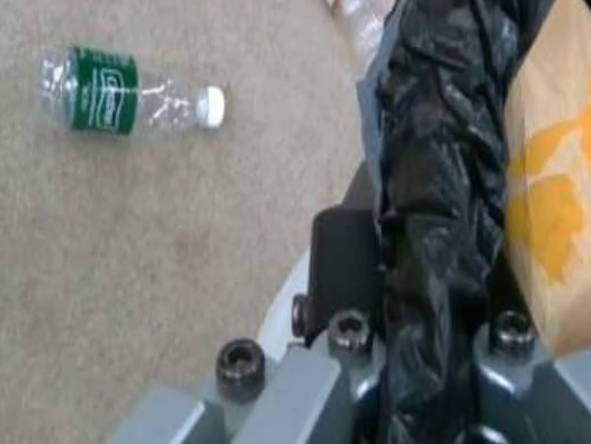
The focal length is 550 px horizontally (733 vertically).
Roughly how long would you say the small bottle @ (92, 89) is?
roughly 17.3 cm
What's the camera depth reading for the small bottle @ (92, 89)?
roughly 49.1 cm
